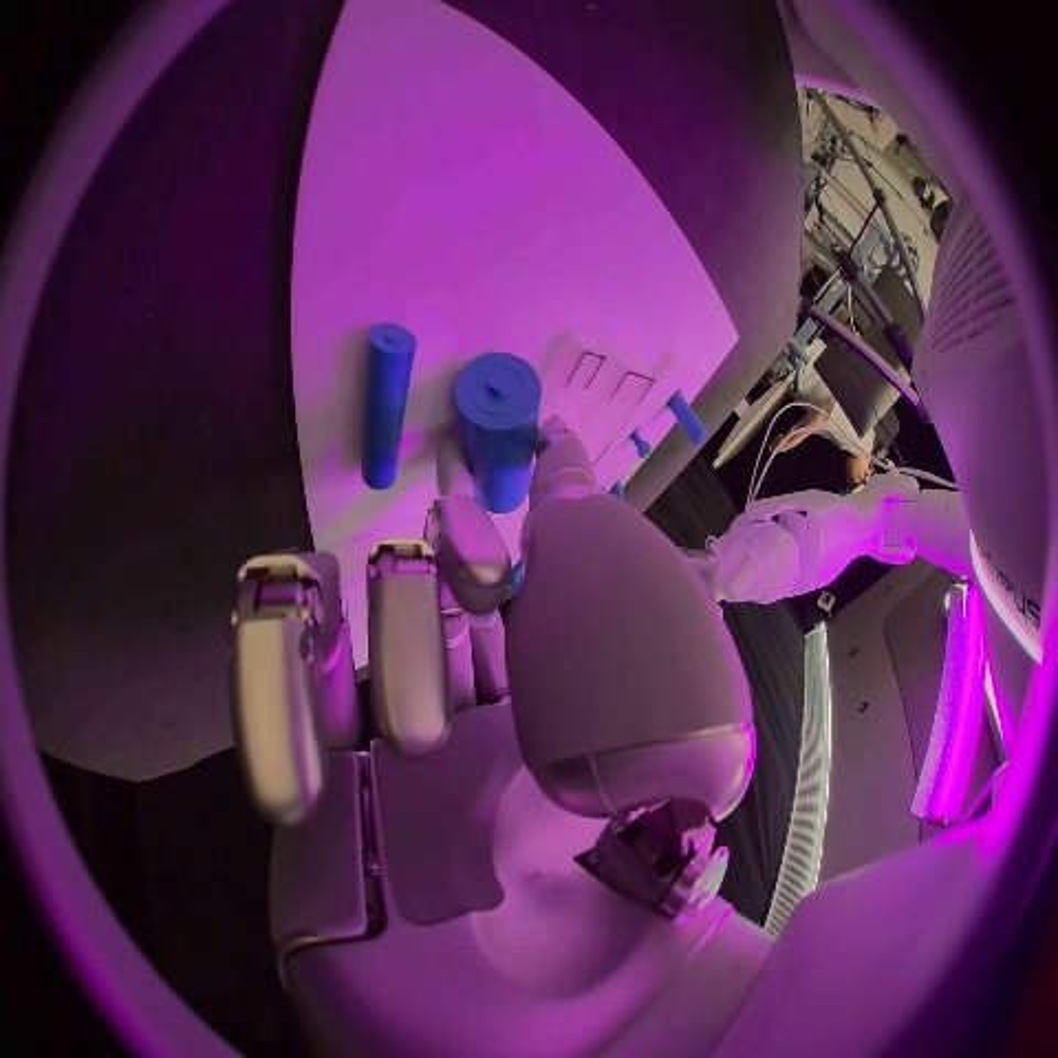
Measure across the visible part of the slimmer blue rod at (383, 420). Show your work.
Physical size ~ 4.8 cm
Edges: (377, 488), (393, 324)
Size in pixels = sqrt((393 - 377)**2 + (488 - 324)**2) = 165 px
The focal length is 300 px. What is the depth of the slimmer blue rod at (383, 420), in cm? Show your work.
Depth = focal length * physical size / size in pixels = 300 * 4.8 / 165 = 8.7 cm
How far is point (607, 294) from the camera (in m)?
0.12
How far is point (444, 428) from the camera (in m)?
0.13
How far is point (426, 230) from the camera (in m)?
0.06
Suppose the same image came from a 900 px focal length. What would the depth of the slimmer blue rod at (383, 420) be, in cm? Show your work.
Depth = focal length * physical size / size in pixels = 900 * 4.8 / 165 = 26.2 cm
